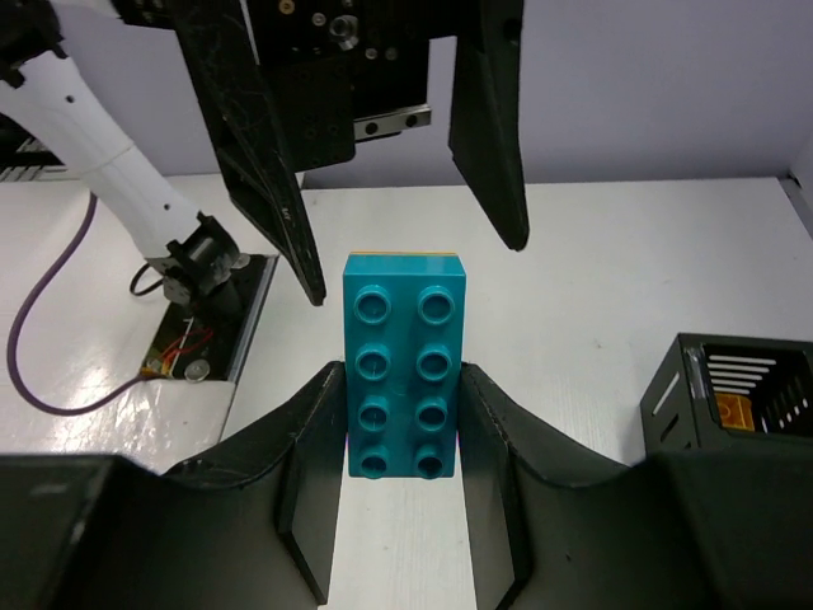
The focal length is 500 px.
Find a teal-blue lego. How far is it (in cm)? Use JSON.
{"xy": [404, 299], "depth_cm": 12.9}
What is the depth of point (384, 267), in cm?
13.2
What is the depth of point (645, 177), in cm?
77.1
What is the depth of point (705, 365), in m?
0.393
